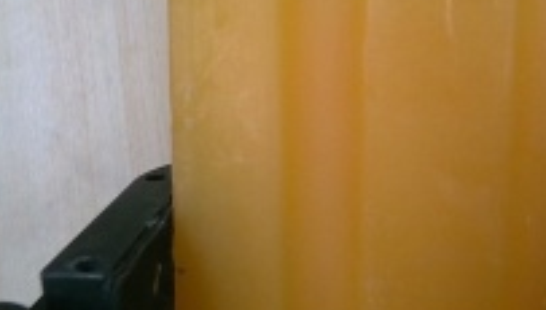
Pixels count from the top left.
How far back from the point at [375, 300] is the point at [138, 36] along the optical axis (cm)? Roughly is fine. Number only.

12

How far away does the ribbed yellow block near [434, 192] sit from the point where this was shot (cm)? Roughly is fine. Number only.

7

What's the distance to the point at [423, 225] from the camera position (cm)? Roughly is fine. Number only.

7

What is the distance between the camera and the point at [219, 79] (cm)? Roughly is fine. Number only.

7

